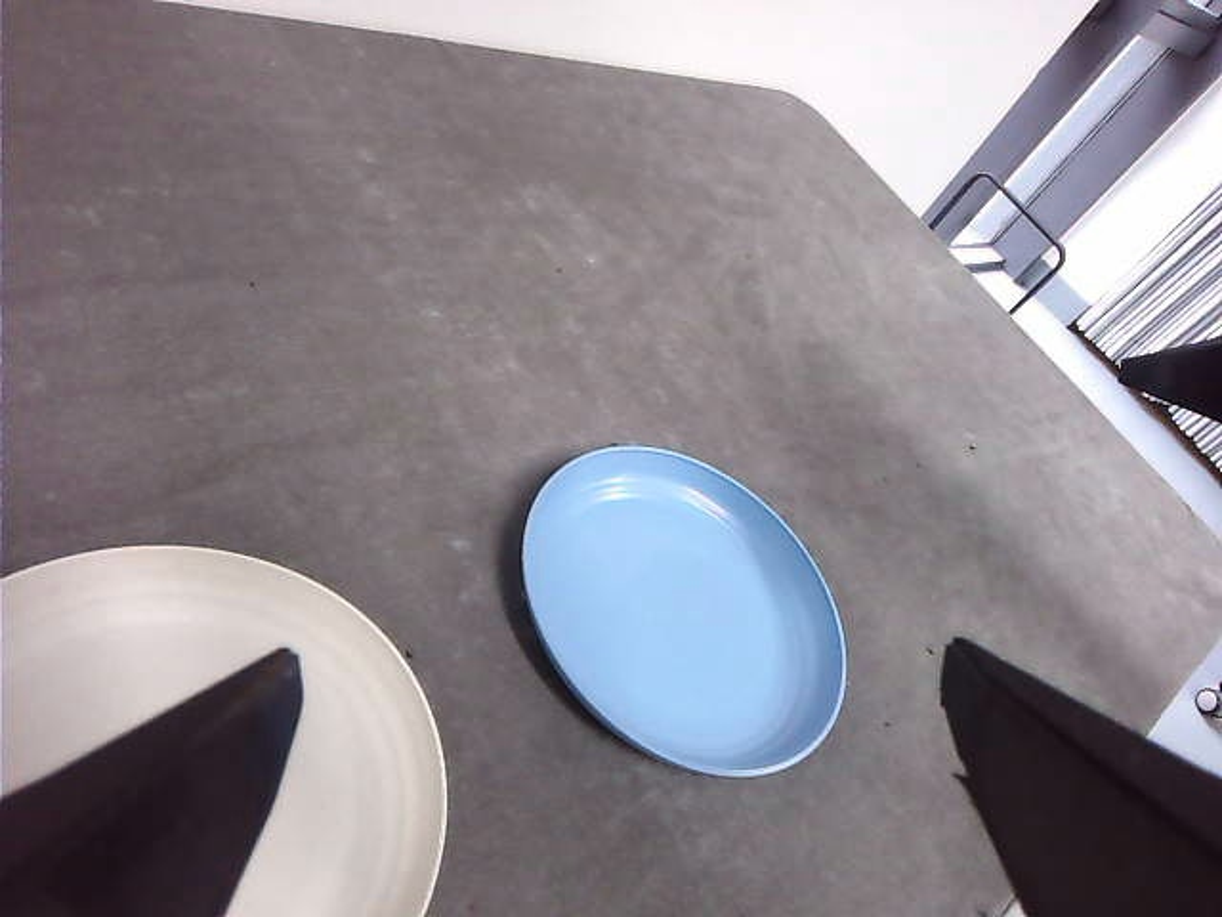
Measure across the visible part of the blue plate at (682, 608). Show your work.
Physical size ≈ 19.7 cm
Edges: (549, 478), (816, 746)
Apparent size = √((816 - 549)² + (746 - 478)²) = 378 px
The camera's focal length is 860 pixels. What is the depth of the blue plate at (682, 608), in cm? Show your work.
Depth = focal length × physical size / apparent size = 860 × 19.7 / 378 = 44.8 cm
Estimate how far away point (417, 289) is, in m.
0.56
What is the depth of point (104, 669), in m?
0.34
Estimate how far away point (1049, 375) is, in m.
0.95
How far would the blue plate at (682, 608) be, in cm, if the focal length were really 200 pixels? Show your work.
Depth = focal length × physical size / apparent size = 200 × 19.7 / 378 = 10.4 cm
